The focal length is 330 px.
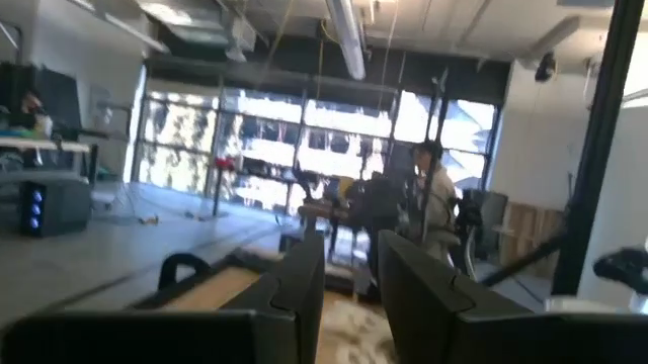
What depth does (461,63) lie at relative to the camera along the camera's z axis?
442.3cm

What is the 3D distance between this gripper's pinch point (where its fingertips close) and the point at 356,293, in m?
0.662

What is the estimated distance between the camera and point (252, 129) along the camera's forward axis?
15.558 feet

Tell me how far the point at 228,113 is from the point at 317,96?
1339mm

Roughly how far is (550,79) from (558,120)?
528 millimetres

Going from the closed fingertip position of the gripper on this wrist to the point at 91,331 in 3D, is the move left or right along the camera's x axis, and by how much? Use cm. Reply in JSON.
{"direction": "left", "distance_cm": 3.5}

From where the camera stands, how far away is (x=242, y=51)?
470.4cm

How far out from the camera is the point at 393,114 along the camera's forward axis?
178.16 inches

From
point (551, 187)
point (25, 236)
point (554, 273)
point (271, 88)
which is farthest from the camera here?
point (271, 88)

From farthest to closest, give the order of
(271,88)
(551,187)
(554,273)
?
(271,88) > (551,187) > (554,273)

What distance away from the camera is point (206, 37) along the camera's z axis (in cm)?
480.4

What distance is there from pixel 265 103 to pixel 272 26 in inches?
42.09

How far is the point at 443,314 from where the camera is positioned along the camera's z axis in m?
0.061

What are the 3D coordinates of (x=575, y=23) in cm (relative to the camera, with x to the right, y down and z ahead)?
(253.8, -164.4, 329.7)

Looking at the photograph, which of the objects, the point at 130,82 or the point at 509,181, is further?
the point at 130,82

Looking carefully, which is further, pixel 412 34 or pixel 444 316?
pixel 412 34

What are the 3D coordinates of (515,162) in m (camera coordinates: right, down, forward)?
(2.418, -0.292, 4.150)

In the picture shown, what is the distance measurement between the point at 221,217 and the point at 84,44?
9.309 ft

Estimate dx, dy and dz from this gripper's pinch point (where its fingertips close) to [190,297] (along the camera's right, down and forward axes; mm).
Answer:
(-258, 188, 489)

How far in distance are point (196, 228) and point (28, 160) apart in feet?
5.909

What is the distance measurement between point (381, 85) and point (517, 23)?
1.706 m

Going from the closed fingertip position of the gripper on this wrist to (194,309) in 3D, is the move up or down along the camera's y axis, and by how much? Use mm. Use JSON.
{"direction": "down", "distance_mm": 195}

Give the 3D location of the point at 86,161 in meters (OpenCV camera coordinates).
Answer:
(-2.648, -0.264, 3.587)

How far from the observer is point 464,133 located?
4.522 m

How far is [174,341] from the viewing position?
0.035 metres

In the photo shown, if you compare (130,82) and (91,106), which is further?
(130,82)

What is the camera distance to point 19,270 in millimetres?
2323
